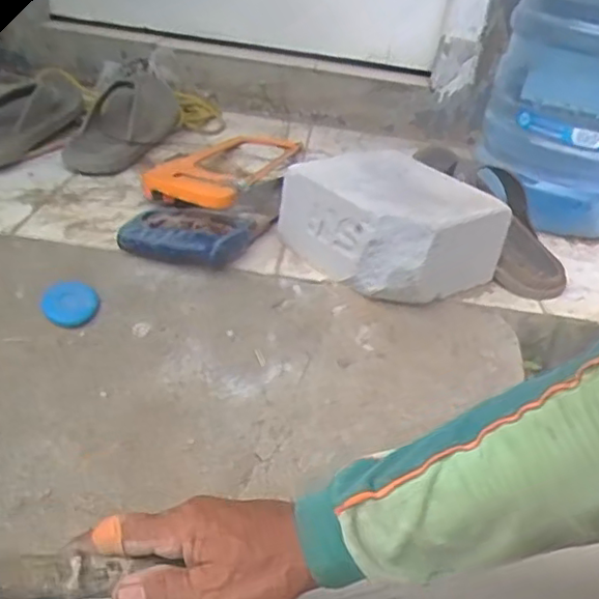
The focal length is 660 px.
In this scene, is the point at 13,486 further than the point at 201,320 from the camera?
No

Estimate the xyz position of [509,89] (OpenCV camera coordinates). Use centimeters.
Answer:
(28.1, -28.1, 88.8)

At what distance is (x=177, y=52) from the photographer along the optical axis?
1190 millimetres

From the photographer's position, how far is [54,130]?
98.9 cm

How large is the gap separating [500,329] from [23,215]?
558mm

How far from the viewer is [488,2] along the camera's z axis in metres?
1.154

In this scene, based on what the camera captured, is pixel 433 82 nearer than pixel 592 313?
No

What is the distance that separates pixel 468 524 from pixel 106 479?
0.326 m

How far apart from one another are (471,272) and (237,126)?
574 millimetres

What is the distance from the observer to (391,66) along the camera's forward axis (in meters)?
1.255

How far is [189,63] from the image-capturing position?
119.1 centimetres

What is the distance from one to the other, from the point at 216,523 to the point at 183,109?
85.6 centimetres

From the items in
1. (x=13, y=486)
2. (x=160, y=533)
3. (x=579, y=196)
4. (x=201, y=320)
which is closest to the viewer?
(x=160, y=533)

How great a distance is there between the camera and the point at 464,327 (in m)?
0.711

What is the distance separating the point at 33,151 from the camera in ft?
3.108

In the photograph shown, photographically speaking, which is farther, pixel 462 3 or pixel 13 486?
pixel 462 3

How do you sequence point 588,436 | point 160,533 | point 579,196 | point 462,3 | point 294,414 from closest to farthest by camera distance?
1. point 588,436
2. point 160,533
3. point 294,414
4. point 579,196
5. point 462,3

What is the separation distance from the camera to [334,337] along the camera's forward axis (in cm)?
68.6

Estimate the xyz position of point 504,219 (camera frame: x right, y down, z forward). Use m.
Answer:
(0.224, -0.088, 0.726)

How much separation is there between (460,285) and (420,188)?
119mm

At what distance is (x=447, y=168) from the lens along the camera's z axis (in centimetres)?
85.2

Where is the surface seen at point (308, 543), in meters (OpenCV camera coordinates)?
(0.005, 0.144, 0.389)

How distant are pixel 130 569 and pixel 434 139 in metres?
1.030
